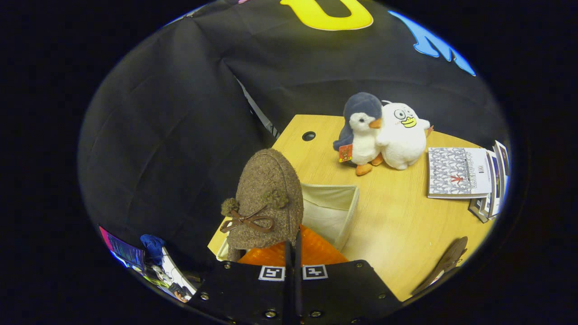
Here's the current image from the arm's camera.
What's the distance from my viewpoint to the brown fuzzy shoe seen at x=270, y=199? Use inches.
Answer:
The camera is 4.8 in from the brown fuzzy shoe seen at x=270, y=199.
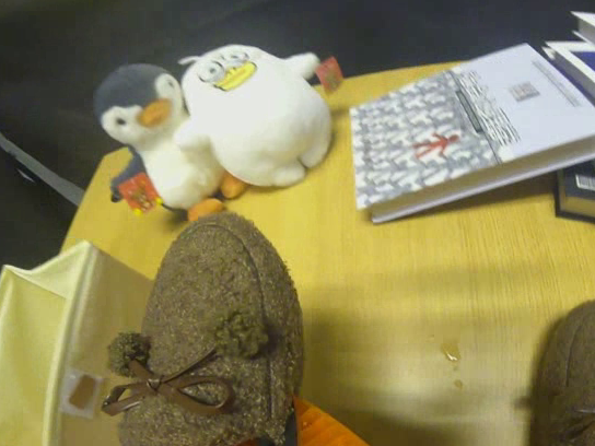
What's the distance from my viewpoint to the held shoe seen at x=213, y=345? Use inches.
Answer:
The camera is 4.5 in from the held shoe seen at x=213, y=345.
